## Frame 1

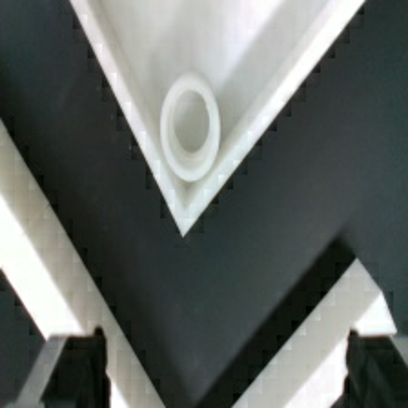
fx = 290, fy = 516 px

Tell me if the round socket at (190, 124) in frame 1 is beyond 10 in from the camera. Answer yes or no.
no
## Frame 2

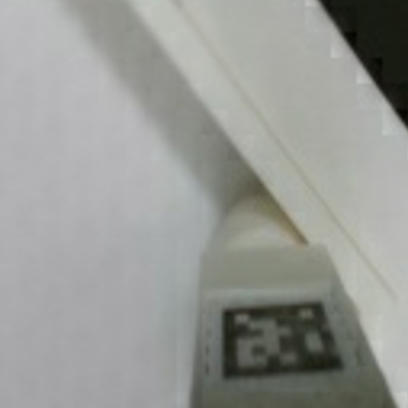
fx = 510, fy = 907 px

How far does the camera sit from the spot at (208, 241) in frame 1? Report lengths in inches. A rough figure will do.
8 in
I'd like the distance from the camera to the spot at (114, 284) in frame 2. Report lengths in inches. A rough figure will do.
6 in
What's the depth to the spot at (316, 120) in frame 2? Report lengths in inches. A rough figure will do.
5 in
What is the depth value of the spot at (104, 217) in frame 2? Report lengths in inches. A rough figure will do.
6 in
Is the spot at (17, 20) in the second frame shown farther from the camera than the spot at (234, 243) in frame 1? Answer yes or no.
no
